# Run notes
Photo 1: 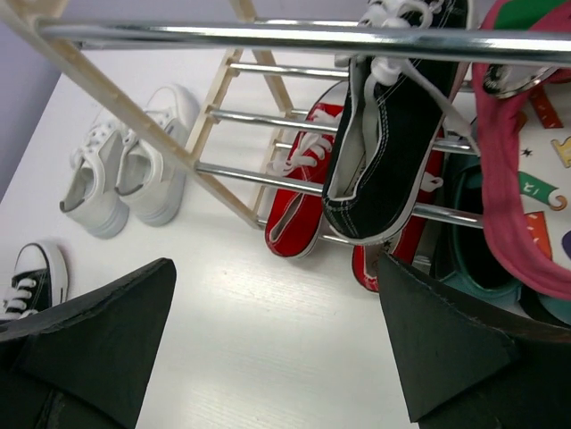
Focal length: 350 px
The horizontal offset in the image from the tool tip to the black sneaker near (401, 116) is 2.9 inches to the right.
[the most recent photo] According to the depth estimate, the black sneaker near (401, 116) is 8.4 inches from the camera.
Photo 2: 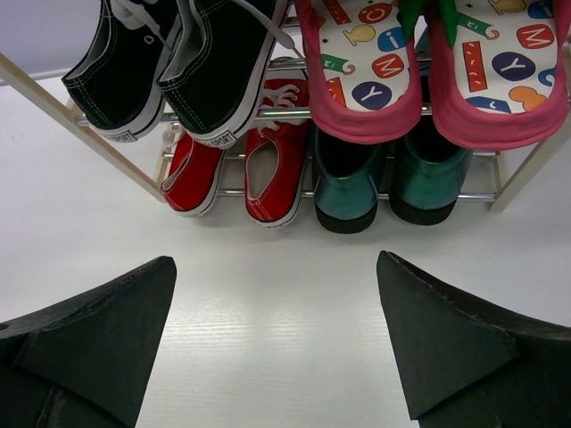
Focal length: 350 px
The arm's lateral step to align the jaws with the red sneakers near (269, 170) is 0.6 inches to the left.
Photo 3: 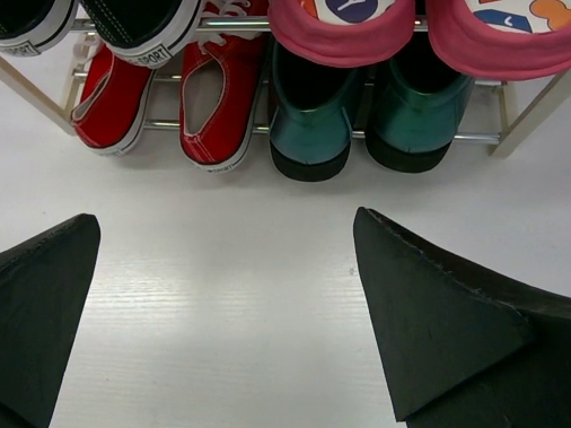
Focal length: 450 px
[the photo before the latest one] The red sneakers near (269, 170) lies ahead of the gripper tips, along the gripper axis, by 8.4 inches.
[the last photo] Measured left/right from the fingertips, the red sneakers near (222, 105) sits 0.4 inches to the left.
